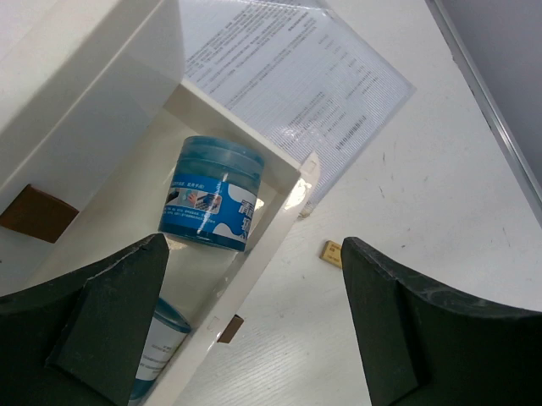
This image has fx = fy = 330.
How much further along its pointing direction must the tool tip go to reach the level of the round blue jar @ (212, 197)? Answer in cm. Leave out the unit.
Answer: 6.2
Which way is the round blue jar @ (212, 197) from the gripper, left or right?
Answer: left
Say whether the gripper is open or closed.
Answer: open
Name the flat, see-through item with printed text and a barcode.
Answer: a clear plastic bag
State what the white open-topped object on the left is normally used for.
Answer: holding or storing things
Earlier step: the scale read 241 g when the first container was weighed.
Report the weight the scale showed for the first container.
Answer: 241 g
